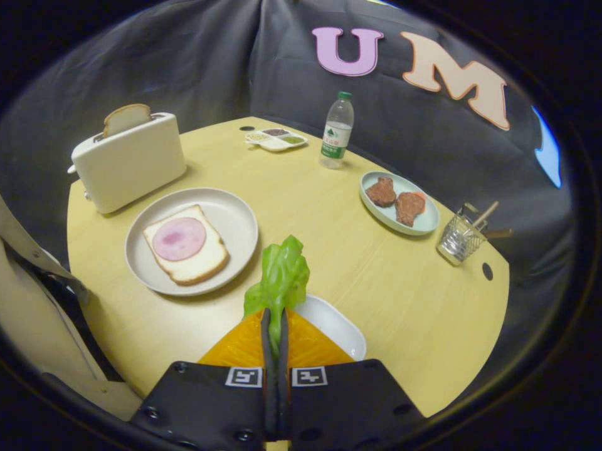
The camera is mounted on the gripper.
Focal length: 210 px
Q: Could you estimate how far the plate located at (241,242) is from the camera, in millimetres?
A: About 281 mm from the camera.
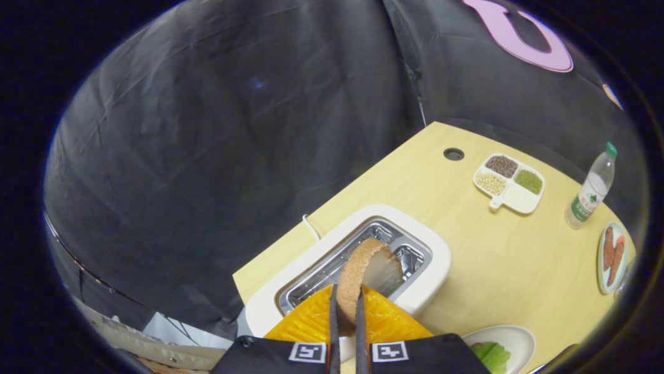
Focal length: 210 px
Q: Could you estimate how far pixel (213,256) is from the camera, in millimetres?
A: About 692 mm from the camera.
